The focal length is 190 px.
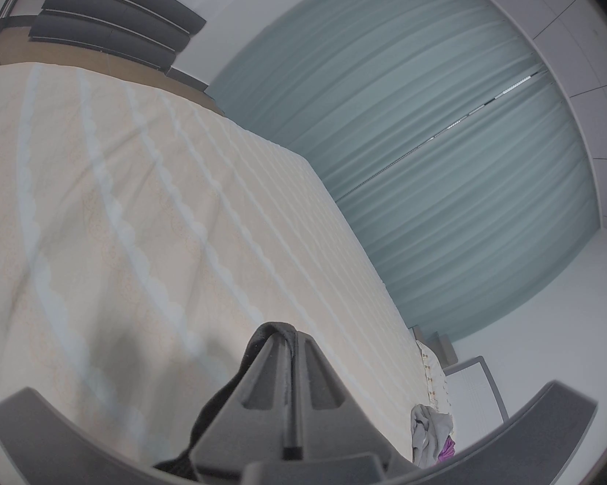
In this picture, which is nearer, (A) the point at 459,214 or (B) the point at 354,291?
(B) the point at 354,291

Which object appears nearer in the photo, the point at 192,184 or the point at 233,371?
the point at 233,371

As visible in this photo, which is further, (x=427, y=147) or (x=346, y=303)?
(x=427, y=147)

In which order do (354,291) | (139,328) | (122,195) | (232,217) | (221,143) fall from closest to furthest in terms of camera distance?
(139,328), (122,195), (232,217), (221,143), (354,291)

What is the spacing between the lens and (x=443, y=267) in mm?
1276

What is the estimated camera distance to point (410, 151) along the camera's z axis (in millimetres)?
1135

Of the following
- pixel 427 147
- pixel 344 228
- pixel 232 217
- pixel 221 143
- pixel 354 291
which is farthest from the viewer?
pixel 427 147

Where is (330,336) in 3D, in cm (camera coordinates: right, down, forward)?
(4.8, 16.5, 31.2)

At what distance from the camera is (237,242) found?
0.24 metres

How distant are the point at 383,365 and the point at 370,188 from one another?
1.13 m

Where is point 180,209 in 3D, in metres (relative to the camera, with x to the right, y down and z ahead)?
(-0.137, -0.037, 0.186)

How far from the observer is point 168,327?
0.12m

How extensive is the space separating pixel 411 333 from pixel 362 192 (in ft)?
4.23

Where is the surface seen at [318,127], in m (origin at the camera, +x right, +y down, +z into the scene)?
(0.116, -0.852, 1.275)

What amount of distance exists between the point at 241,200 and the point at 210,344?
0.736 feet

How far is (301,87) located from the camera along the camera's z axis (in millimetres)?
1223

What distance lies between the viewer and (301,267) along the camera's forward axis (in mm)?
350

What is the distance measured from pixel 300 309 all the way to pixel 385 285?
1.37 m

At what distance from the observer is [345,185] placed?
1327 millimetres

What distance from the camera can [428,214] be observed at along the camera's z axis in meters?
1.21

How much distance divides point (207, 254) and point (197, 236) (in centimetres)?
2.3

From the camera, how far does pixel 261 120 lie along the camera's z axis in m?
1.39

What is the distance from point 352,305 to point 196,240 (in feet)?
1.36
